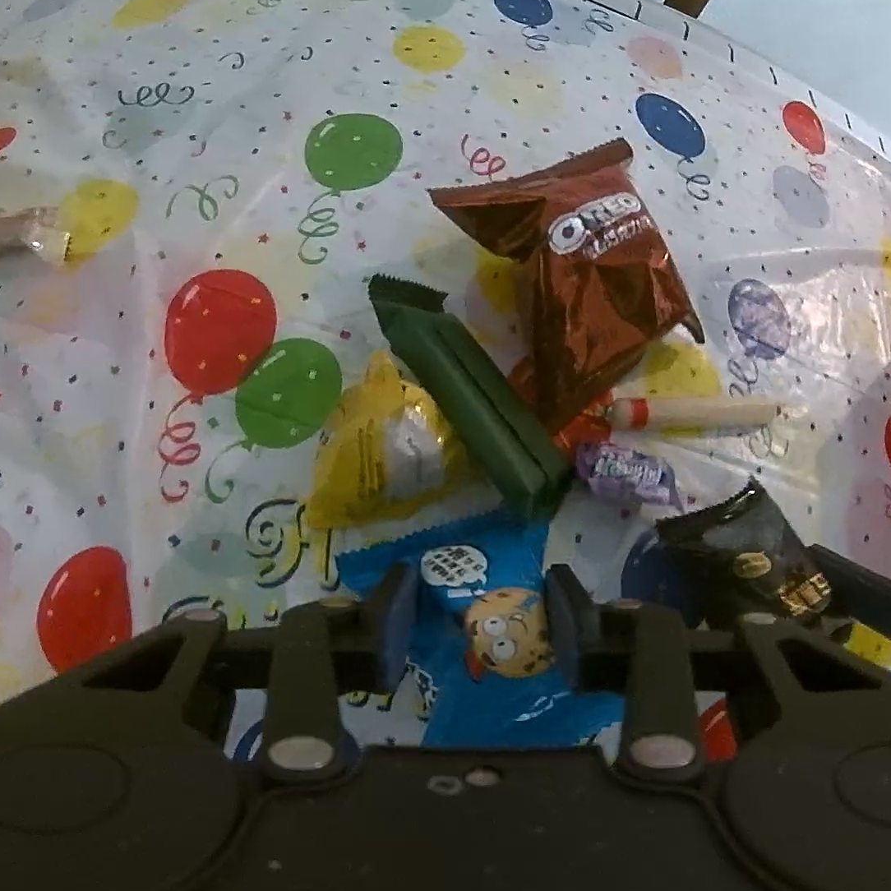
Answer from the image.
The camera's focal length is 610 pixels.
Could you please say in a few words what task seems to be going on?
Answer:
Picking up wrapped snacks
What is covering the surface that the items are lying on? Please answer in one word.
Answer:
Tablecloth
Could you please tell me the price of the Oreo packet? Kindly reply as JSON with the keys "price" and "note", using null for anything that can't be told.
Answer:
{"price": null, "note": "The price can't be told from this photo."}
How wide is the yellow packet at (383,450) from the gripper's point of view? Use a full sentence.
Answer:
The span of the yellow packet at (383,450) from edge to edge is 0.043 m.
